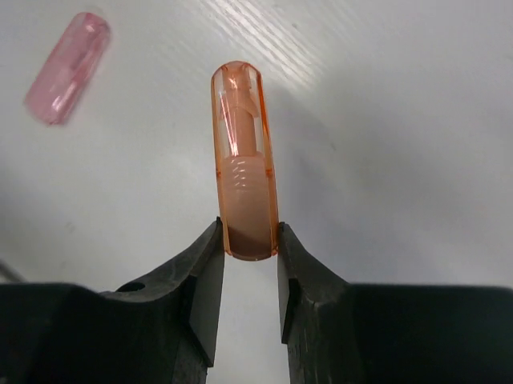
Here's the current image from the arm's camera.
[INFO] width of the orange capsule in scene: 2.1 cm
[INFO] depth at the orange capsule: 11.3 cm
